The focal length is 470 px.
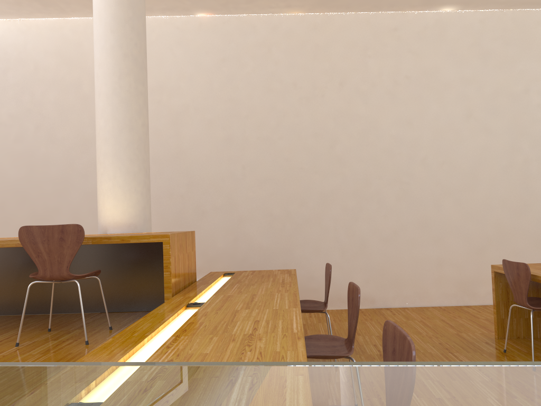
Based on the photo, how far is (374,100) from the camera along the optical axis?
542 cm

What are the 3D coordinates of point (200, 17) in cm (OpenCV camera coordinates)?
(-83, -219, 553)

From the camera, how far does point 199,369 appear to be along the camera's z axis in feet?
2.95

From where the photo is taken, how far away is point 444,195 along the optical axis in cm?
535

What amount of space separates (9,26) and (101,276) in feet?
12.5

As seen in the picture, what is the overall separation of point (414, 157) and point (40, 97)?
4462 millimetres

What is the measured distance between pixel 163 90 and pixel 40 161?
1.68m

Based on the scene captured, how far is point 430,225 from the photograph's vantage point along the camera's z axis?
5340 millimetres

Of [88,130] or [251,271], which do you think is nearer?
[251,271]

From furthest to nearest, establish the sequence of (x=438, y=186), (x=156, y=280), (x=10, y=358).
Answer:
(x=438, y=186) → (x=156, y=280) → (x=10, y=358)

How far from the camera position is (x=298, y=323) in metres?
1.97

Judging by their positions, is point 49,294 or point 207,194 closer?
point 49,294

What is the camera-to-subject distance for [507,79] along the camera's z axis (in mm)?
5362

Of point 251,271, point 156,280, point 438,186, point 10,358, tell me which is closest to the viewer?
point 10,358

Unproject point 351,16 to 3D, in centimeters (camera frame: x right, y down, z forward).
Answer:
(95, -218, 546)

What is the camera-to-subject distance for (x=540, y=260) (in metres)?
5.27

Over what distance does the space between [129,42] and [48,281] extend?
2.05m

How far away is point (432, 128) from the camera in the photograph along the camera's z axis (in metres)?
5.38

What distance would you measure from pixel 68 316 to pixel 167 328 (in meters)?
1.84

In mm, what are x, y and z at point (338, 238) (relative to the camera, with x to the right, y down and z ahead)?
(785, 409, 5377)

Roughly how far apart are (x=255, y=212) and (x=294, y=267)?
2.55 feet

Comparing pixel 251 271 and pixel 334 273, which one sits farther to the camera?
pixel 334 273

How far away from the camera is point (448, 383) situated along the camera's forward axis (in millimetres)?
846
